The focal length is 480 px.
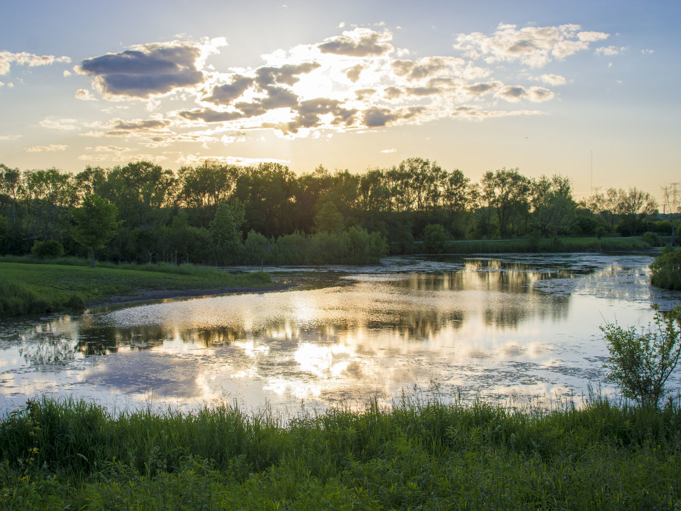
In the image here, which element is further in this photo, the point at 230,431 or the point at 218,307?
the point at 218,307

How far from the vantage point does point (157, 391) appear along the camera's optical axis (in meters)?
9.58

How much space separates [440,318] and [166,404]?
12150mm

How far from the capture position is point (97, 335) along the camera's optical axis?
601 inches

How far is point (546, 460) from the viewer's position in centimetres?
567

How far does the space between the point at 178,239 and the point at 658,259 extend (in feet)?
134

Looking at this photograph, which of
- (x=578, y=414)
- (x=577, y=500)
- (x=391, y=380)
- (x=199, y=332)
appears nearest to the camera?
(x=577, y=500)

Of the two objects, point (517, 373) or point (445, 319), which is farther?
point (445, 319)

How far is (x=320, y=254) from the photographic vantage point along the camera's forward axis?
54.5 meters

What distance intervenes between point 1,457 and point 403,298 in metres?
20.6

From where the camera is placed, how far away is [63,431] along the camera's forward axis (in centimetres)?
632

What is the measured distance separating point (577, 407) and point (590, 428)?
81.5 inches

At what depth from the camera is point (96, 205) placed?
104 ft

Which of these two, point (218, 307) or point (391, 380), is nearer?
point (391, 380)

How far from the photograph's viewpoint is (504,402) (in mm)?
8715

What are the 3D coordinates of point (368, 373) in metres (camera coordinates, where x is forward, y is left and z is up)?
(11.04, -0.64, -2.71)

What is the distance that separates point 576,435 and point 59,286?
24.1 meters

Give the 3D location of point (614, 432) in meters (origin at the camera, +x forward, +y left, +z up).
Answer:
(6.48, -3.63, -2.35)

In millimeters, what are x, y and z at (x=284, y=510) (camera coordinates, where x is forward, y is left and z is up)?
(3897, 459, -2070)

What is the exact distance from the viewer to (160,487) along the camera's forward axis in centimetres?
425

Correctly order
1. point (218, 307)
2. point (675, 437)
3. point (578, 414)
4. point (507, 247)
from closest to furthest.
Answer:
point (675, 437) → point (578, 414) → point (218, 307) → point (507, 247)

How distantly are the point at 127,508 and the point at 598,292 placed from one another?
88.7 feet

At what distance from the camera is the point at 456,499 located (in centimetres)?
418
